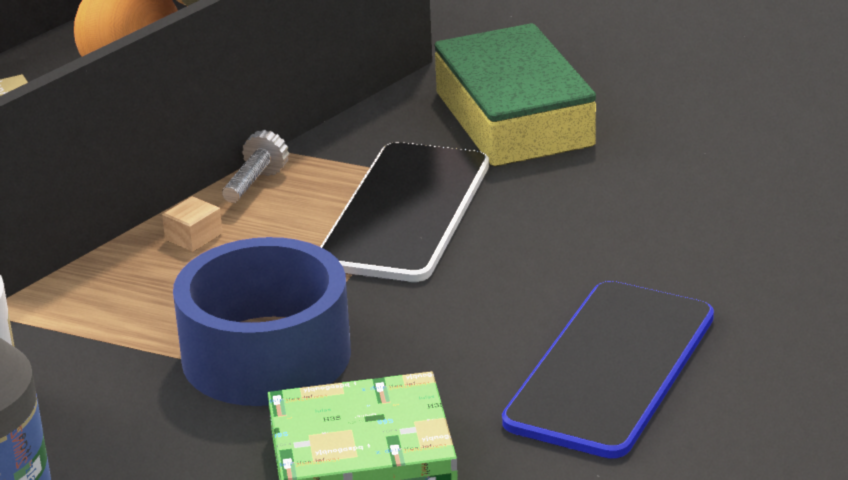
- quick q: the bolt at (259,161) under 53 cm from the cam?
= no
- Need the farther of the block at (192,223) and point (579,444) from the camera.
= block at (192,223)
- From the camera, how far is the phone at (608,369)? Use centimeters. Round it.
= 113
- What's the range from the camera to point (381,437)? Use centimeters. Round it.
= 106
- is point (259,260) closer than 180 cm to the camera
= yes
